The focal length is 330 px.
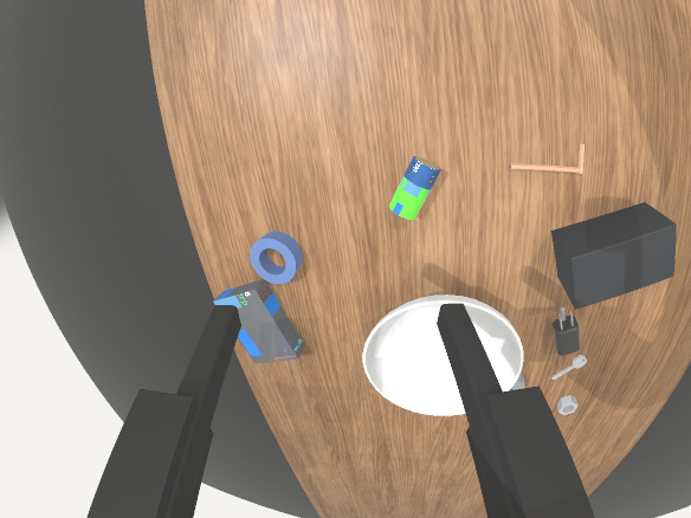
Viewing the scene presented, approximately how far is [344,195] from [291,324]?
18.4 centimetres

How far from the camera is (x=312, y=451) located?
55.6 cm

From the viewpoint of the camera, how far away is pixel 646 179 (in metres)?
0.211

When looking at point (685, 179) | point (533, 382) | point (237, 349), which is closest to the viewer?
point (685, 179)

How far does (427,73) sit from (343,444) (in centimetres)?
55.9

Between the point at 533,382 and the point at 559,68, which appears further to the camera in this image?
the point at 533,382

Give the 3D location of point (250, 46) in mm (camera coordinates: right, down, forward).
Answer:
(-90, -204, 257)

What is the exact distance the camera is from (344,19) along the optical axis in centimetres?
22.8

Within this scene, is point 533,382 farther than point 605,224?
Yes

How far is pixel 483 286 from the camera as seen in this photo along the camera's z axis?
1.020ft

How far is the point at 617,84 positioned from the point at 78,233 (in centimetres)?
293.5

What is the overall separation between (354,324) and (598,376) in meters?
0.335

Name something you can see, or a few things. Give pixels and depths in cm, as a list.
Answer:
- plug (566, 334): 28.0 cm
- bowl (421, 357): 36.8 cm
- hex key (554, 168): 23.6 cm
- battery (414, 188): 26.0 cm
- box (614, 253): 20.1 cm

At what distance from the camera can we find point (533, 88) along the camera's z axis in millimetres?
215

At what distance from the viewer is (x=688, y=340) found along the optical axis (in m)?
0.255

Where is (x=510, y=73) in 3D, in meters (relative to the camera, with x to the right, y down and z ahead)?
(0.137, -0.153, 0.216)

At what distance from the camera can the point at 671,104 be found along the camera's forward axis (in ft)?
0.556

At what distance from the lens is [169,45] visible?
0.886 feet
